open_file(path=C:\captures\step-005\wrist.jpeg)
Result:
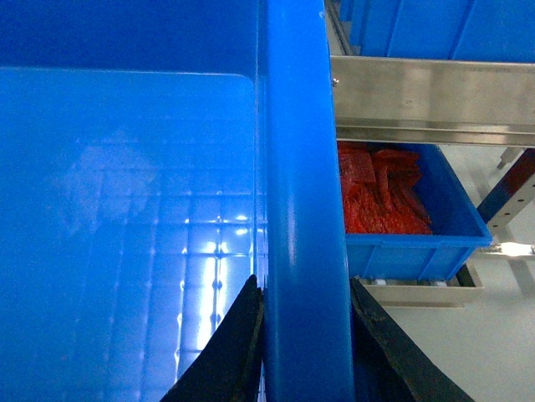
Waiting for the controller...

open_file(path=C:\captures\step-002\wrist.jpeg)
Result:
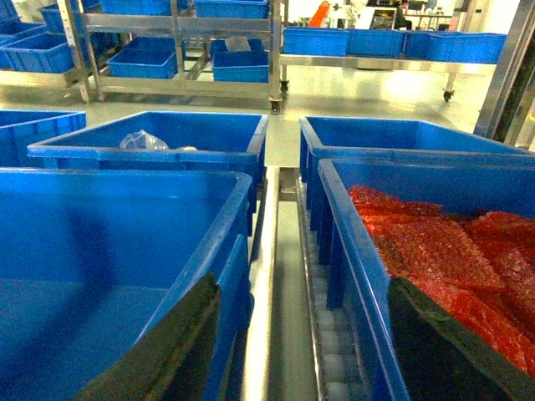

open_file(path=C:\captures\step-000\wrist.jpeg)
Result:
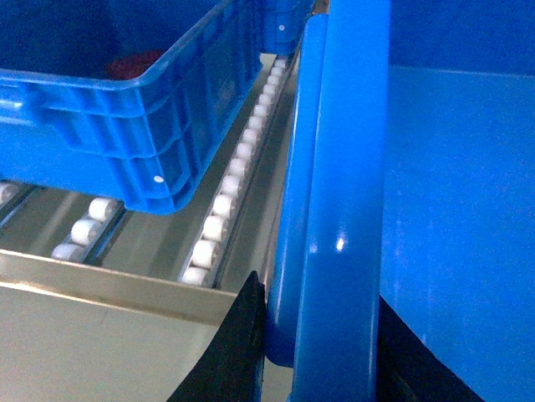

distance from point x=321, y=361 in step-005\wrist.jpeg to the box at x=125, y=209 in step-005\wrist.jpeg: 8 inches.
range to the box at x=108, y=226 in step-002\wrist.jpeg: 16 inches.
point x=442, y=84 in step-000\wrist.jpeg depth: 11 inches.
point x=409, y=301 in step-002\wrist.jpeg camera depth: 3 inches.
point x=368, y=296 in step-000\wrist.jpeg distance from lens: 3 inches.
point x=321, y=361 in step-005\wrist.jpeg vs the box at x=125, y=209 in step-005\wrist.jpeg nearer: Point x=321, y=361 in step-005\wrist.jpeg.
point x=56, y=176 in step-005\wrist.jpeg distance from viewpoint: 10 inches.
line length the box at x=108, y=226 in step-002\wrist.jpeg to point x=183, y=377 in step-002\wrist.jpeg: 15 inches.
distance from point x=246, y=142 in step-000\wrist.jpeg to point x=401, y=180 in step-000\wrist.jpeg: 12 inches.
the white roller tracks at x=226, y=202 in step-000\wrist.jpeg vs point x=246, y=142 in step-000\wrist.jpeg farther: Point x=246, y=142 in step-000\wrist.jpeg.
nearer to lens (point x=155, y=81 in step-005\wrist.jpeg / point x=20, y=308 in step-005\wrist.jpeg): Point x=20, y=308 in step-005\wrist.jpeg.
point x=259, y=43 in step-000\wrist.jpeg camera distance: 23 inches.
